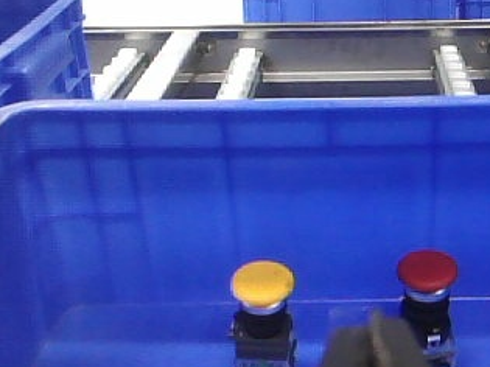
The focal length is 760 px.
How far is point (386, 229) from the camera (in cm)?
53.8
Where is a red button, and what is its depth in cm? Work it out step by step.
Location: (428, 271)
Endpoints: (397, 271), (458, 271)
Apparent span = 458 - 397 = 61 px
Physical span ≈ 3.7 cm
Distance = focal length × physical span / apparent span = 760 × 3.7 / 61 = 46.1 cm
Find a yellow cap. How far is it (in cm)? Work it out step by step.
Location: (262, 283)
Endpoints: (232, 283), (293, 283)
Apparent span = 293 - 232 = 61 px
Physical span ≈ 3.7 cm
Distance = focal length × physical span / apparent span = 760 × 3.7 / 61 = 46.1 cm
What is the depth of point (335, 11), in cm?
152.5
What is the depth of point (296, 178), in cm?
51.9
